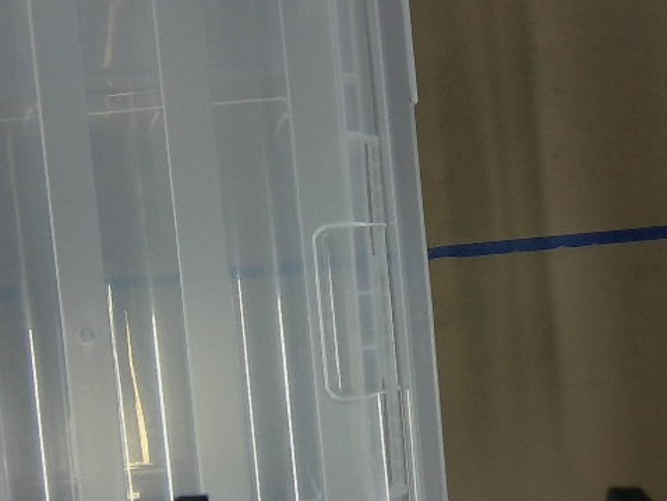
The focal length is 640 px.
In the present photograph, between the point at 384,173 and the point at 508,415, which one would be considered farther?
the point at 508,415

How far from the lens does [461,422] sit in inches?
19.26

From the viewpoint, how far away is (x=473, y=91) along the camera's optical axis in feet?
1.60

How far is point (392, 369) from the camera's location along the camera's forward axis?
33.0 centimetres

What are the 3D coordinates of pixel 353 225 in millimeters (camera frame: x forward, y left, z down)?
(355, -11, -14)

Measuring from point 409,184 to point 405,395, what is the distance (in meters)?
0.10

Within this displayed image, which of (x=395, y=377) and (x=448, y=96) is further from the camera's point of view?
(x=448, y=96)

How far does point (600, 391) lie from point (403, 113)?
298 mm

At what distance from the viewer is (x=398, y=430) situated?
1.075 ft

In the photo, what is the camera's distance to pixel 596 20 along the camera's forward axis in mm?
483

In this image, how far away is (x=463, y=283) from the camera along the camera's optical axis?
488 mm

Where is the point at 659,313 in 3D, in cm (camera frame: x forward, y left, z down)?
(48.3, -25.0, 4.8)

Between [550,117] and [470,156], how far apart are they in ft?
0.22

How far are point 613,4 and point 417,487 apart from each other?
0.38 meters

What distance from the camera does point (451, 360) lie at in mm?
489

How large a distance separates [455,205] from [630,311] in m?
0.16

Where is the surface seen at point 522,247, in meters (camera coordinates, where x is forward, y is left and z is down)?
(0.486, -0.144, -0.002)

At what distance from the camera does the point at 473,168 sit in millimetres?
487

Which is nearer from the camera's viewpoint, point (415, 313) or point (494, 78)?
point (415, 313)

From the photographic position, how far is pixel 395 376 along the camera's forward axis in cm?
32.9

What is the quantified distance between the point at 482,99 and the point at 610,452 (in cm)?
28.9
